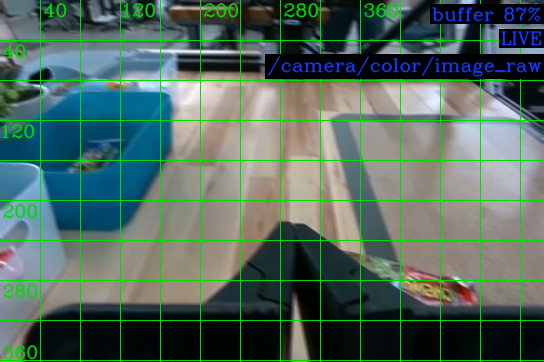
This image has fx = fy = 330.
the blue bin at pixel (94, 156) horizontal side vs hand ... left
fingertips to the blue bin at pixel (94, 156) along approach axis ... 10.9 inches
